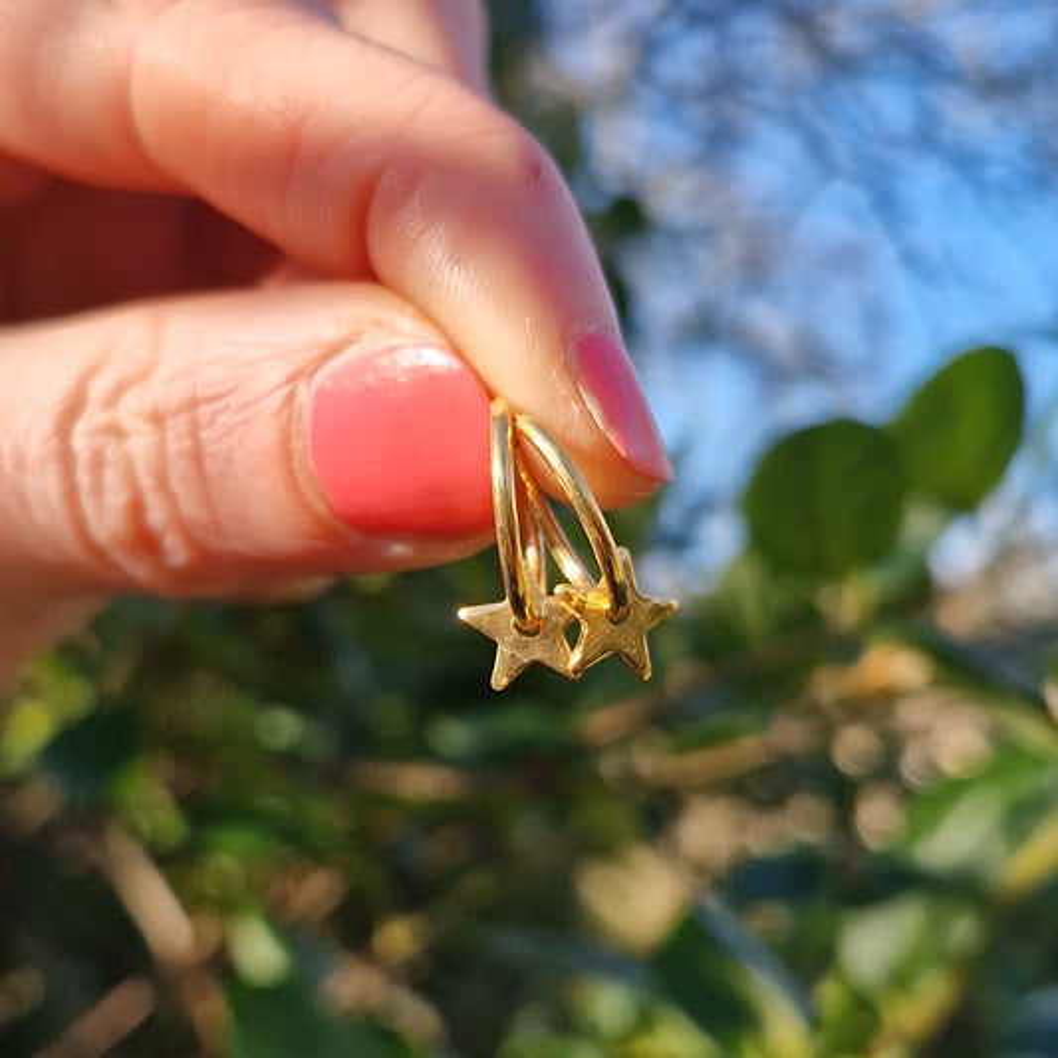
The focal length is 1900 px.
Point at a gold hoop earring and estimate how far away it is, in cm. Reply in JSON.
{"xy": [521, 576], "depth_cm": 12.7}
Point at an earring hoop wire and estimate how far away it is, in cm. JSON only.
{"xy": [513, 525], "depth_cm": 12.6}
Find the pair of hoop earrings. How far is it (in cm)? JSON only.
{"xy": [529, 574], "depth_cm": 12.8}
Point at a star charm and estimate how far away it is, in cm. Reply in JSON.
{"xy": [610, 630], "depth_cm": 12.9}
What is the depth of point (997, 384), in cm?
17.7
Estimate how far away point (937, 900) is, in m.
0.165
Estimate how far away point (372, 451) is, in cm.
13.7
